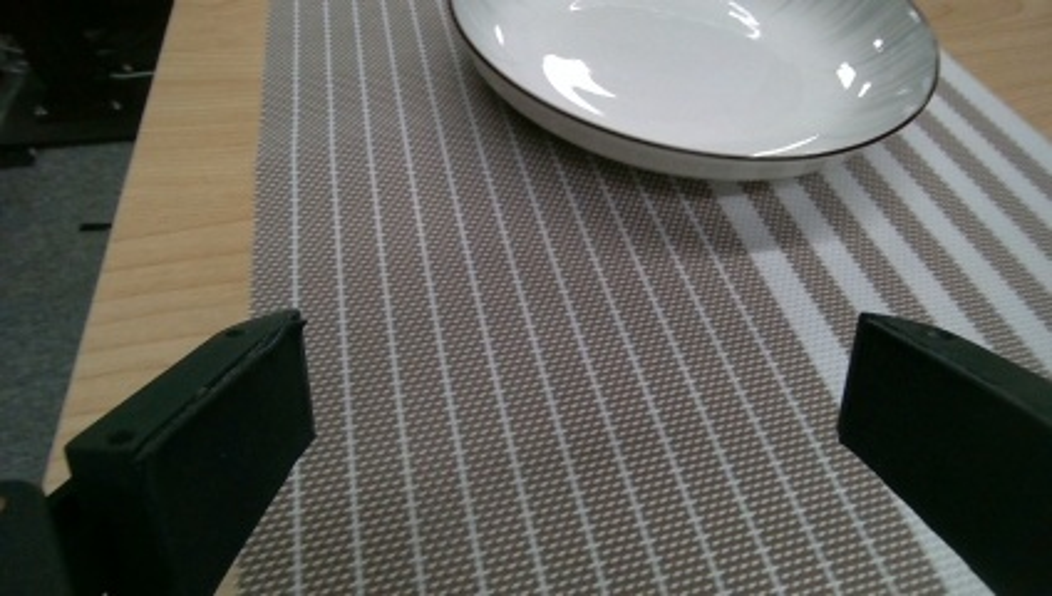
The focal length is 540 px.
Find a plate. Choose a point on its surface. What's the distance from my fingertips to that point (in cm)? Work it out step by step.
Where the fingertips would meet: pixel (572, 334), depth: about 11.4 cm
Plate: pixel (740, 90), depth: about 22.2 cm
Forward = object depth - fingertip depth = 22.2 - 11.4 = 10.8 cm
Right of the fingertips: about 7.9 cm
Down from the fingertips: about -9.4 cm
Distance = sqrt(forward^2 + right^2 + down^2) = sqrt(10.8^2 + 7.9^2 + (-9.4)^2) = 16.4 cm
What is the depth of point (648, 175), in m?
0.190
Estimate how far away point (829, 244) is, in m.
0.177
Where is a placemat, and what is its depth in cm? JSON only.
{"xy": [581, 314], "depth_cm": 15.6}
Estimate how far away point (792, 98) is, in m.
0.221
